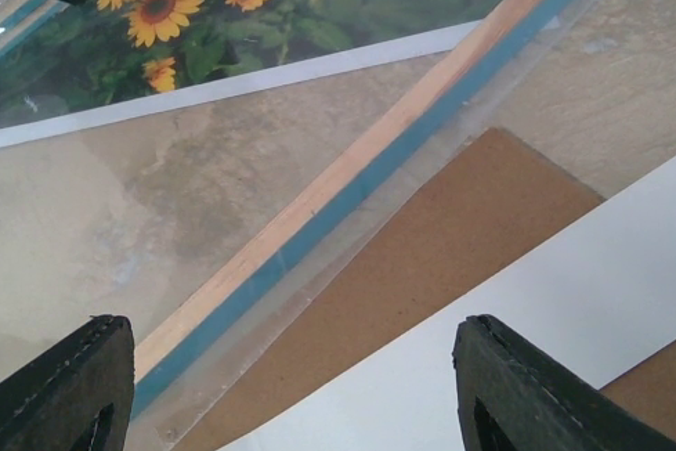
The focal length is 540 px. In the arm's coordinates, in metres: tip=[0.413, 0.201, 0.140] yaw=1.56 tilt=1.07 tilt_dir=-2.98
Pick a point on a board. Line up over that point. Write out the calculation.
Board: pixel (429, 260)
Spot straight below the gripper: (398, 435)
Offset right in the picture ≈ 0.018 m
Offset up in the picture ≈ 0.065 m
Picture right, in the arm's axes = (cos(yaw), sin(yaw)) = (cos(1.56), sin(1.56)) = (0.011, 1.000)
Picture up, in the arm's axes = (-sin(yaw), cos(yaw)) = (-1.000, 0.011)
Move = offset right × picture right + offset up × picture up = 0.018 × (0.011, 1.000) + 0.065 × (-1.000, 0.011) = (-0.065, 0.019) m
Goal = tip + move = (0.413, 0.201) + (-0.065, 0.019) = (0.348, 0.220) m
Length of the move = √((-0.065)² + 0.019²) = 0.068 m
Lined up already (within 0.02 m)? 0.068 ≥ 0.02, so no
